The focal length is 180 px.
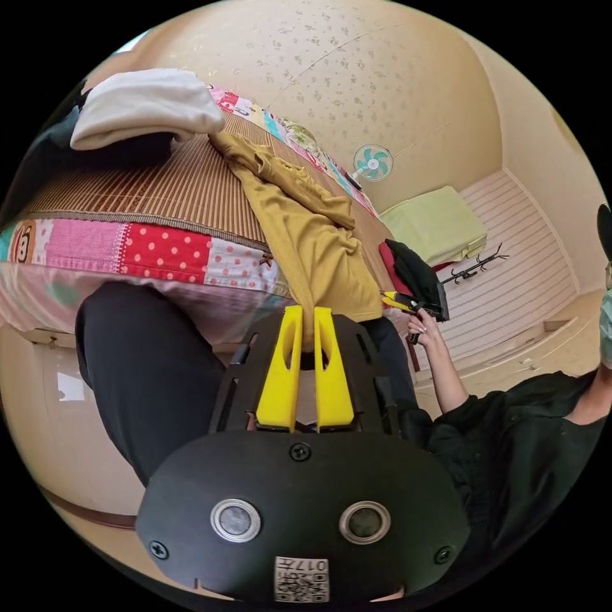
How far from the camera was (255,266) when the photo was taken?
1.045 ft

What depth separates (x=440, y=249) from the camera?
2.234 metres

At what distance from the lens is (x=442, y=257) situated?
7.552ft

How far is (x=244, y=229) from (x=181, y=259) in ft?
0.436

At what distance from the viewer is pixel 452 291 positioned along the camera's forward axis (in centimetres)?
249.4

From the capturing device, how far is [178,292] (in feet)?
0.821

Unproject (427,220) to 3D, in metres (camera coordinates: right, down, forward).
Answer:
(1.899, -1.462, 2.312)

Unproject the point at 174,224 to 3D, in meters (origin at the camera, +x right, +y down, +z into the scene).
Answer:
(-0.205, -0.132, 0.209)

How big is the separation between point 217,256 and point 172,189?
0.168 meters

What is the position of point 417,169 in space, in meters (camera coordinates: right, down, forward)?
(1.584, -2.093, 1.852)

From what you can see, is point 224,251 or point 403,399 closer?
point 224,251

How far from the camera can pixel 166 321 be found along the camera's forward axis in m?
0.210

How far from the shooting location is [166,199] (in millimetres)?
206

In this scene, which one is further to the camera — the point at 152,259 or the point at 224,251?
the point at 224,251

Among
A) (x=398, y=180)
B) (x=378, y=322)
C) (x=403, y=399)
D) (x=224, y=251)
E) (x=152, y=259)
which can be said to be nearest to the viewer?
(x=152, y=259)

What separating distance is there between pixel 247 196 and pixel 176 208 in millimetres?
171

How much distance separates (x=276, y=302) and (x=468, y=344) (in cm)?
344.9

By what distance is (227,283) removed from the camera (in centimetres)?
28.7

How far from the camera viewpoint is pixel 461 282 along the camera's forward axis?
2393 mm

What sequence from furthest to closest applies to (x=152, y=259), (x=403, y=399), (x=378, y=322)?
(x=378, y=322) → (x=403, y=399) → (x=152, y=259)

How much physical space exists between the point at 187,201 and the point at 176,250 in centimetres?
10.3

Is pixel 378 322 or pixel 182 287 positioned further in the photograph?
pixel 378 322

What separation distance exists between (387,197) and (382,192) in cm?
17.4
